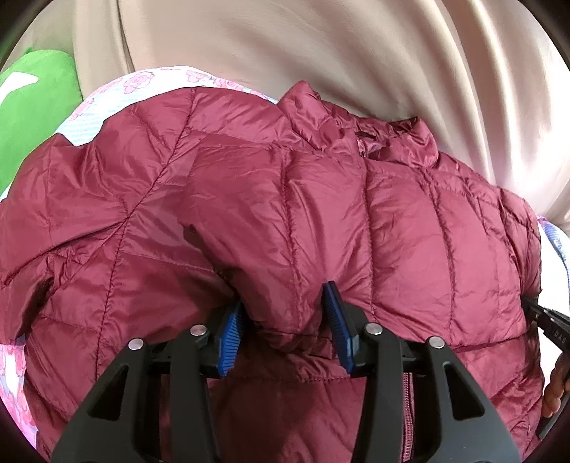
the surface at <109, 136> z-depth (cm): 13
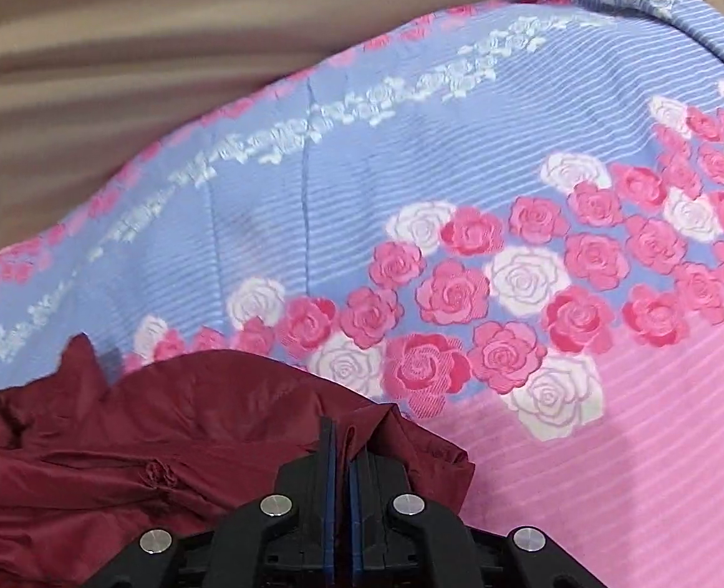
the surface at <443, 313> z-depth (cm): 17
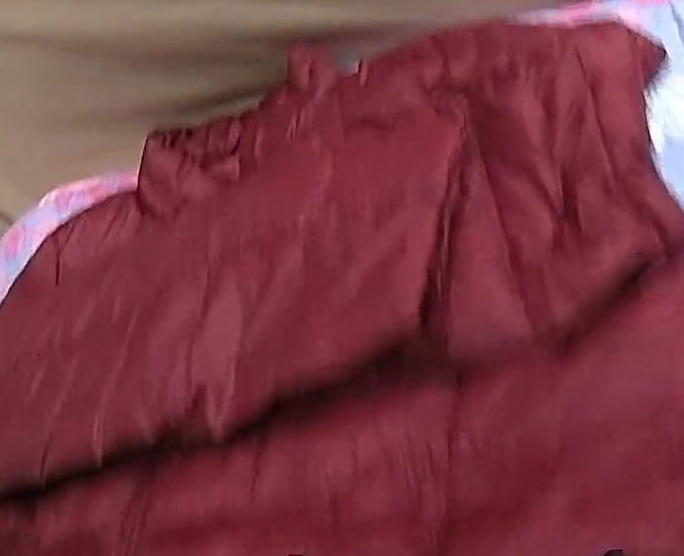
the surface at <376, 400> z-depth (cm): 24
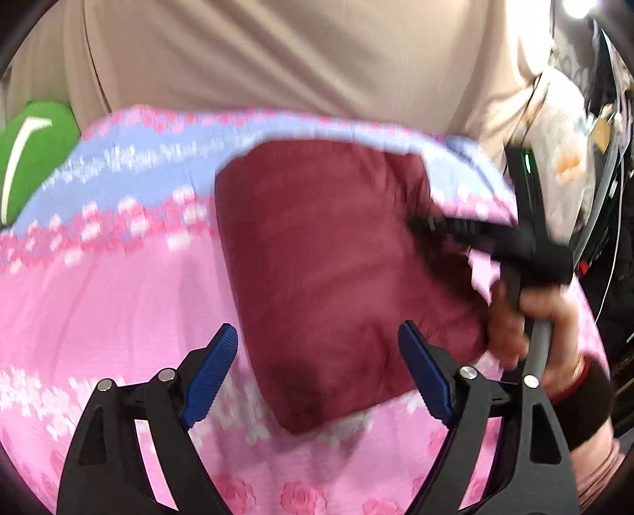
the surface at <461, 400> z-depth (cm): 6
